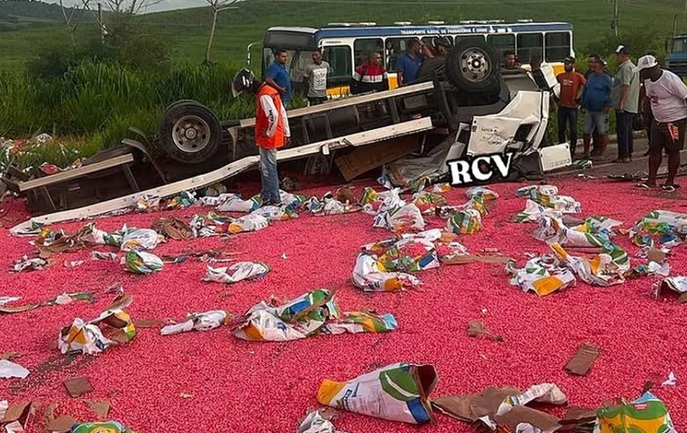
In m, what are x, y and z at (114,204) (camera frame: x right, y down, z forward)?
(-2.46, -0.13, 8.93)

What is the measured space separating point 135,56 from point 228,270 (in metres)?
19.0

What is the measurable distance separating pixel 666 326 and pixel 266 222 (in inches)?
168

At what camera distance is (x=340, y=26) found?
17261mm

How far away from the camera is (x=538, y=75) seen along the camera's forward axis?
34.1 ft

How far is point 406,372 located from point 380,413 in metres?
0.21

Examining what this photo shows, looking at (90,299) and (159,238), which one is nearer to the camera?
(90,299)

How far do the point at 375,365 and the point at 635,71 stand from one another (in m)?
8.07

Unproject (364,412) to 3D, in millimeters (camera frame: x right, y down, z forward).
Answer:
(93, 845, 3547)

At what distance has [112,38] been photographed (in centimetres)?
2433

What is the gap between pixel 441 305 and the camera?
4.98 meters

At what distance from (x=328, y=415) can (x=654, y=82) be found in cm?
631

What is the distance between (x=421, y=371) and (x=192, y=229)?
14.7ft

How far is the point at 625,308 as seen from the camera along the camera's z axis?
4775 millimetres

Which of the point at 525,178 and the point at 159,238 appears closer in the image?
the point at 159,238

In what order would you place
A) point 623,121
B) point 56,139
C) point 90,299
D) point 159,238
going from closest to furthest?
1. point 90,299
2. point 159,238
3. point 623,121
4. point 56,139

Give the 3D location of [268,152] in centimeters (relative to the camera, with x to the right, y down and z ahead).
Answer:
(-79, -68, 873)

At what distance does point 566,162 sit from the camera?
10028 mm

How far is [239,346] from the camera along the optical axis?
14.7ft

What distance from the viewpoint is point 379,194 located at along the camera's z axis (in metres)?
8.65

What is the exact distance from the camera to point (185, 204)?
29.7ft

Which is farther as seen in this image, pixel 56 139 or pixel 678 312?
pixel 56 139

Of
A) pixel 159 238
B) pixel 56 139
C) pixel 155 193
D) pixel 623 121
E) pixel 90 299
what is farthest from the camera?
pixel 56 139
